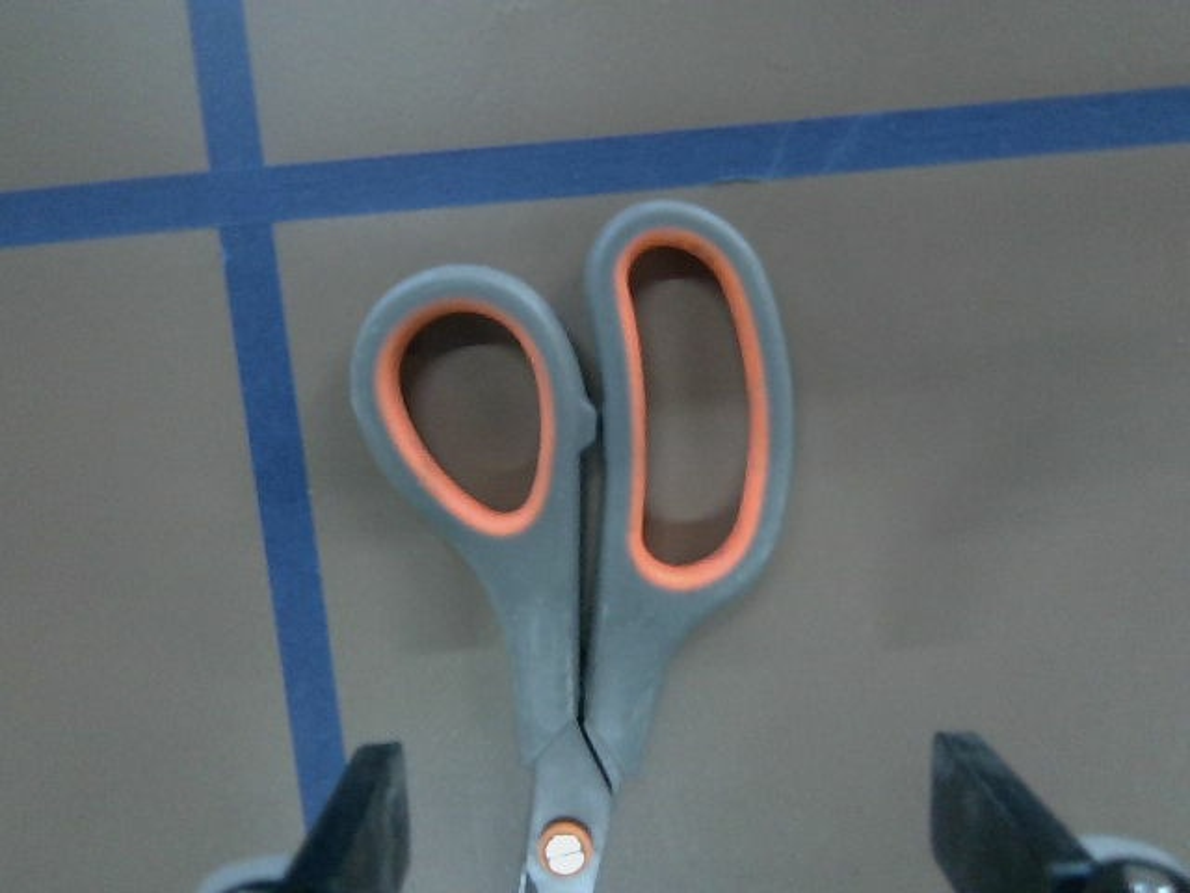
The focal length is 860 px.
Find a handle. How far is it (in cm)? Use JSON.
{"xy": [655, 599], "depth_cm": 15.8}
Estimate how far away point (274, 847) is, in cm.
17.4
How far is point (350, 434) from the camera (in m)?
0.164
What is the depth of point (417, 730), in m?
0.171
